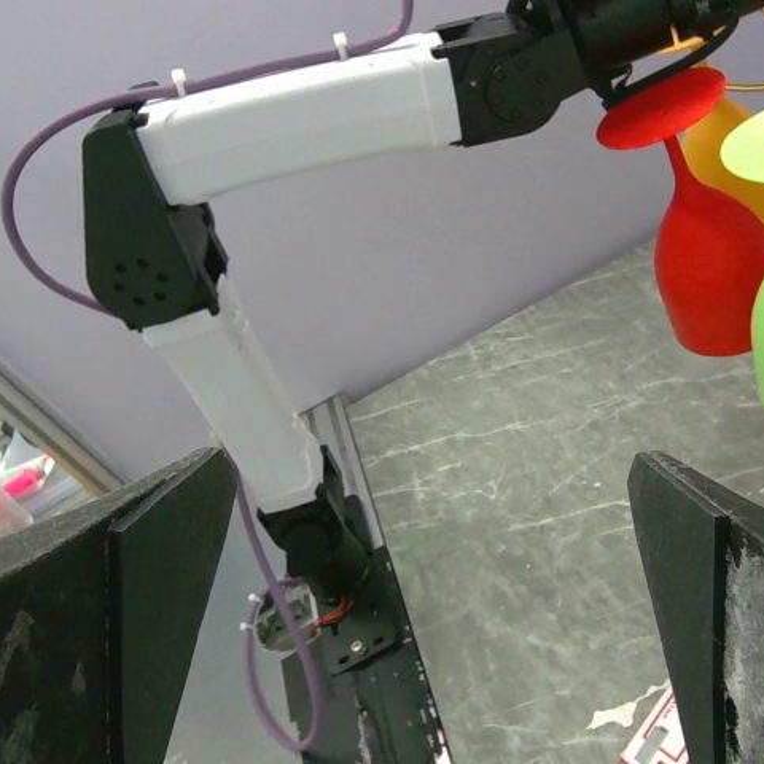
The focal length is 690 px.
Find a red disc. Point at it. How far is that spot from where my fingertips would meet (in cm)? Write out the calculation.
Where the fingertips would meet: at (429, 465), depth ~ 14.9 cm
Red disc: at (680, 99), depth ~ 38.4 cm
Forward = object depth - fingertip depth = 38.4 - 14.9 = 23.5 cm
Right of the fingertips ~ 13.1 cm
Down from the fingertips ~ -17.5 cm
Distance = sqrt(forward**2 + right**2 + down**2) = sqrt(23.5**2 + 13.1**2 + (-17.5)**2) = 32.1 cm
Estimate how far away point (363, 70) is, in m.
0.377
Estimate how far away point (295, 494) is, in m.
0.558
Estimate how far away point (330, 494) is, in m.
0.587
